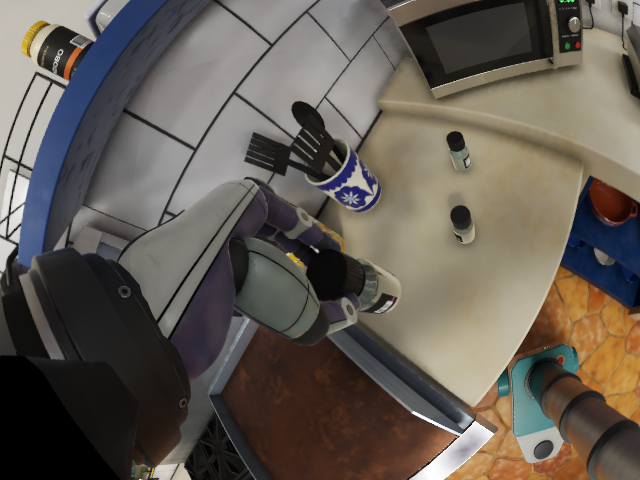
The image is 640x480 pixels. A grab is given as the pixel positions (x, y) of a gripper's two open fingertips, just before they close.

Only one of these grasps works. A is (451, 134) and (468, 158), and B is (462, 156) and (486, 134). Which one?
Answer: A

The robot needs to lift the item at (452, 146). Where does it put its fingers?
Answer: [[445, 150], [469, 144]]

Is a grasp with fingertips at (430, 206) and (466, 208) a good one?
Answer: No

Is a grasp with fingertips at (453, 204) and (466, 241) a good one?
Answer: Yes

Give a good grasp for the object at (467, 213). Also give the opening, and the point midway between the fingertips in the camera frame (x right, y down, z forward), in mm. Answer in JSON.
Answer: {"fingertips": [[447, 226], [476, 217]], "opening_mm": 58, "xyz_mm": [259, -33, 388]}

